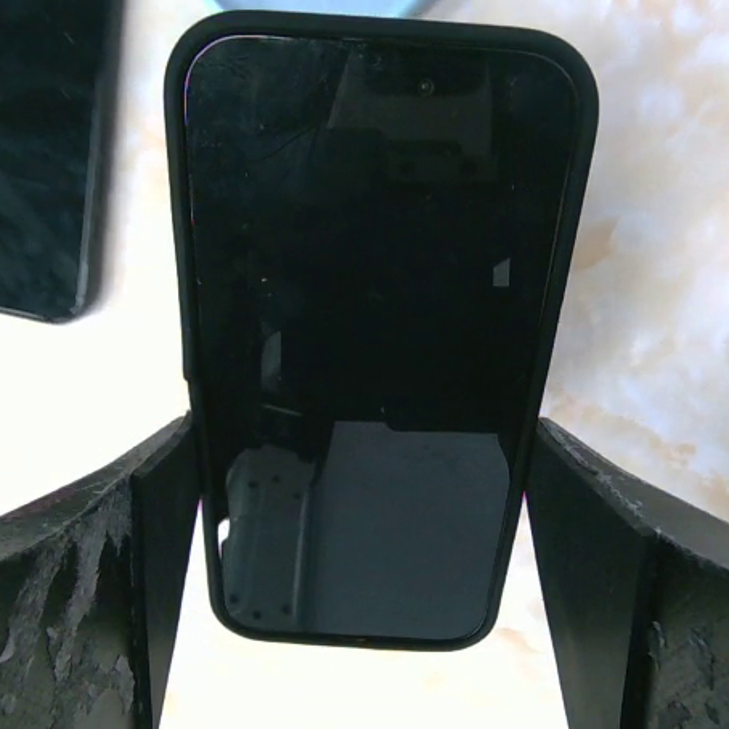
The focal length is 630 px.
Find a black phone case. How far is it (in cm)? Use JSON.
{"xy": [384, 326], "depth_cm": 12.5}
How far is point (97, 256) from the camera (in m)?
0.203
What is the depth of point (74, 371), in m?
0.218
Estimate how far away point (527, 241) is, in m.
0.116
